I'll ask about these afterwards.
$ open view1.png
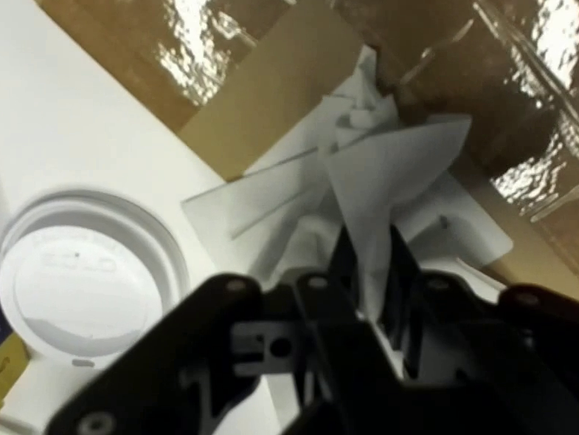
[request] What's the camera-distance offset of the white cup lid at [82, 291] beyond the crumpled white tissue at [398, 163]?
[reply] About 84 millimeters
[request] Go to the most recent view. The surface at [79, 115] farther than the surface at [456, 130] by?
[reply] About 64 millimeters
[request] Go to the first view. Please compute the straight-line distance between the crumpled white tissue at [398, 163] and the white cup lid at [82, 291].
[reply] About 155 millimeters
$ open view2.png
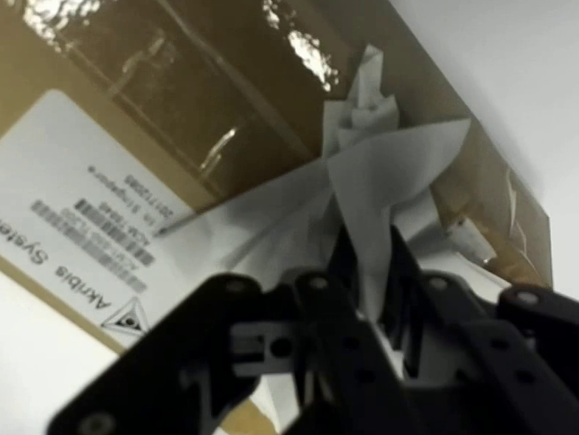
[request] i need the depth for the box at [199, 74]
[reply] About 139 millimeters
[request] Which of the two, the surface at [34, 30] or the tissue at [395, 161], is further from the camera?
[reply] The tissue at [395, 161]
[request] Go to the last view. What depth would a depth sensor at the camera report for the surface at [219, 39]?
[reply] About 136 millimeters
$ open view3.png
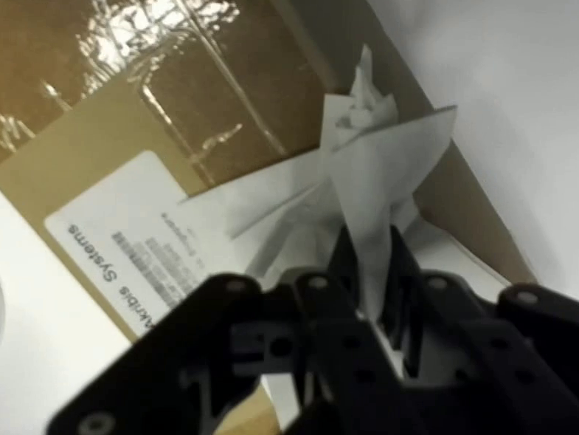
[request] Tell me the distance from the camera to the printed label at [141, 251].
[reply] About 185 millimeters
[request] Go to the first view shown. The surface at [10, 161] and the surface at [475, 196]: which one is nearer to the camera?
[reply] The surface at [475, 196]
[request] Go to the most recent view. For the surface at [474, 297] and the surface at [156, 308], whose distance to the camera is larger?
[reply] The surface at [156, 308]
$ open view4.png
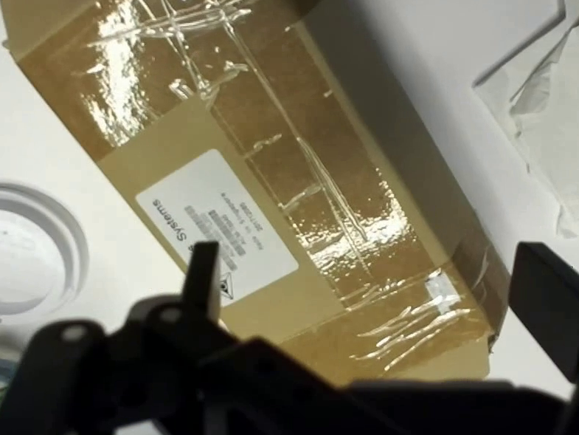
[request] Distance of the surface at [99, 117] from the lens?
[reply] About 238 millimeters
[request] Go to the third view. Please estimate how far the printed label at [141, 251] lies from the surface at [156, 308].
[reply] About 23 millimeters
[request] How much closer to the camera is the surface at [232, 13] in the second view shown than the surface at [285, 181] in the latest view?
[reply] 115 millimeters
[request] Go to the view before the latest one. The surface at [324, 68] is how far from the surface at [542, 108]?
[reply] About 118 millimeters
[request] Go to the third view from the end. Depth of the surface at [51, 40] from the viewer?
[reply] About 129 millimeters
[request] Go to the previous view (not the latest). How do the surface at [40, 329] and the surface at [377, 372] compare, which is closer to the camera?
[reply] The surface at [377, 372]
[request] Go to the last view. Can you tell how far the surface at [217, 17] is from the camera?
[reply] About 218 millimeters
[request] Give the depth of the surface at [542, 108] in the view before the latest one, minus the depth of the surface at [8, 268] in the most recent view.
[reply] -68 millimeters
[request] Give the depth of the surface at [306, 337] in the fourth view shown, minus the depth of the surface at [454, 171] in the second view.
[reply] 118 millimeters
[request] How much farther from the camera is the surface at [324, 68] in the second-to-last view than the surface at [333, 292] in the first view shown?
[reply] 50 millimeters
